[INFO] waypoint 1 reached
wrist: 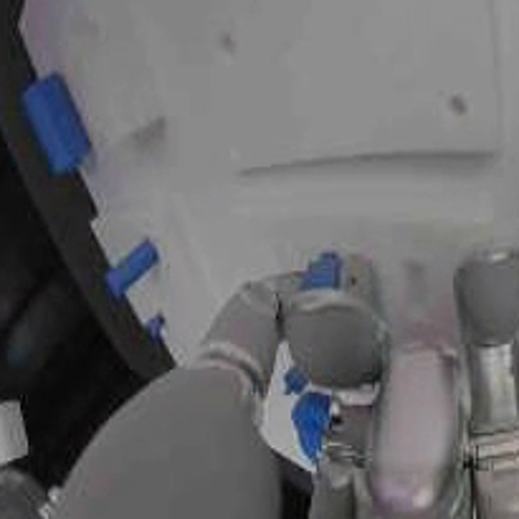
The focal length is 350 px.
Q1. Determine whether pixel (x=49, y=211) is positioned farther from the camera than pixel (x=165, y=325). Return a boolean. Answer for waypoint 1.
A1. true

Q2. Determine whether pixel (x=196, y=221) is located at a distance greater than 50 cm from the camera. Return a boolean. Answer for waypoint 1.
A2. false

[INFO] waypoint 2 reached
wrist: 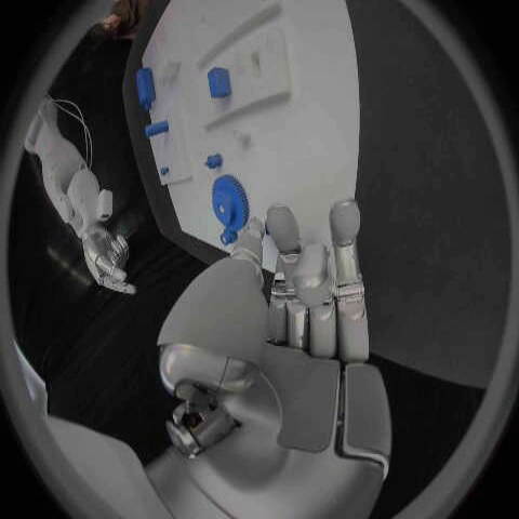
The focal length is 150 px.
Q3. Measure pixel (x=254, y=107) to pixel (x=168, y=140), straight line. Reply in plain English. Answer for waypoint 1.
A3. Roughly 7.0 cm in a straight line.

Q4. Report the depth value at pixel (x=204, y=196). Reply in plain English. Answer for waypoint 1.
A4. Pixel (x=204, y=196) sits about 19.3 cm away.

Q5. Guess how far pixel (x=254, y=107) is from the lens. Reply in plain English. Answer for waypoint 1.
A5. Roughly 13.9 cm.

